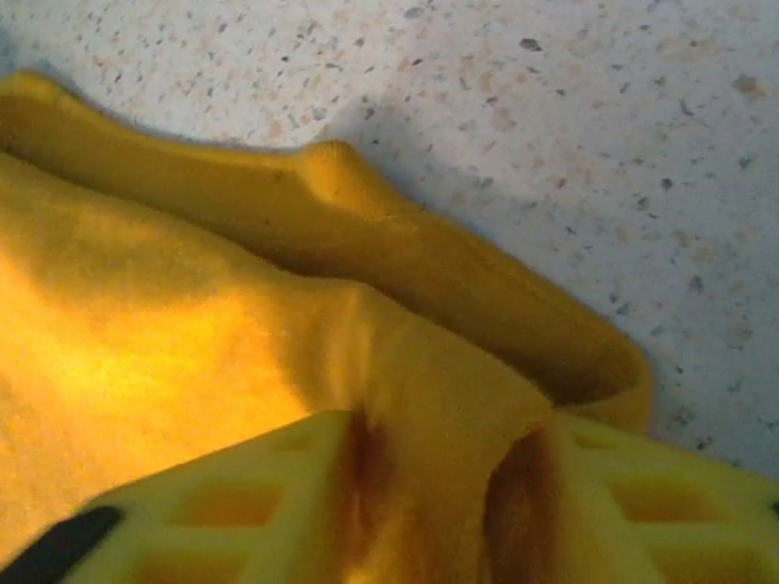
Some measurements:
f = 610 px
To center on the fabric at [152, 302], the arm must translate left.
